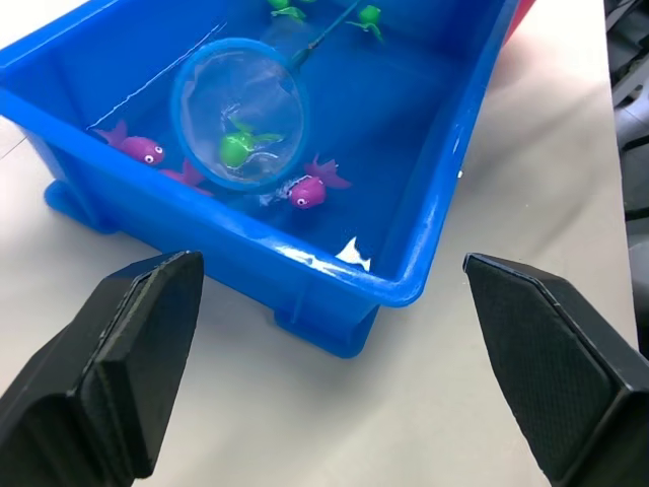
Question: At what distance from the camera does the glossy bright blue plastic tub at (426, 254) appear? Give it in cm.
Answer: 14.5 cm from the camera.

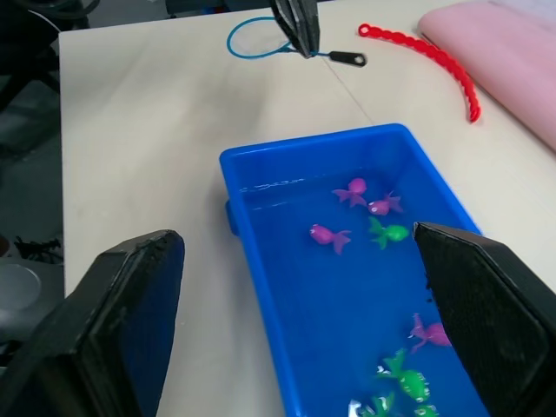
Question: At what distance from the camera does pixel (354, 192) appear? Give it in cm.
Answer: 35.8 cm from the camera.

